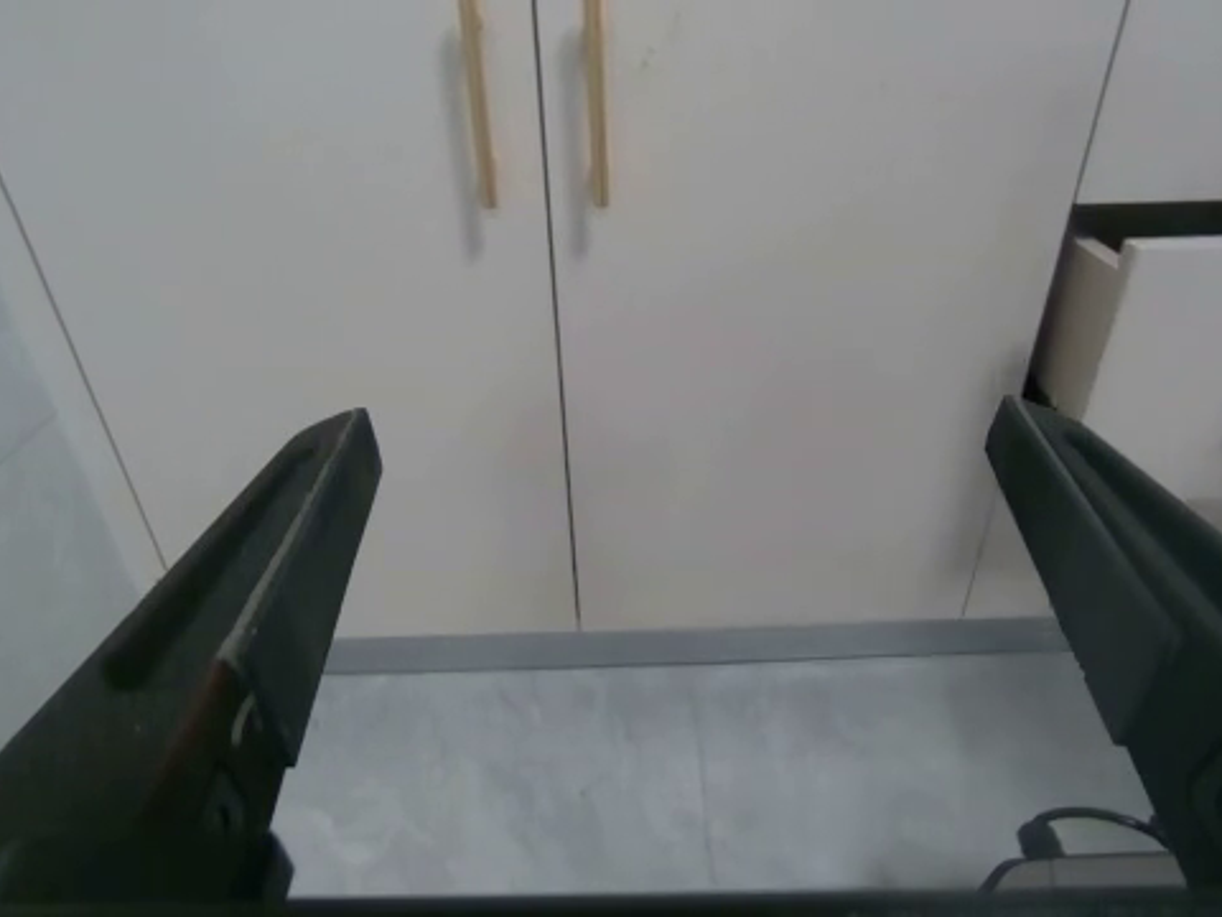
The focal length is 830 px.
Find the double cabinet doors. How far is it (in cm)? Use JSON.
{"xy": [324, 304], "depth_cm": 63.2}
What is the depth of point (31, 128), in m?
0.548
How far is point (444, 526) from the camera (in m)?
0.767
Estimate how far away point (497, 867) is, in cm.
79.2
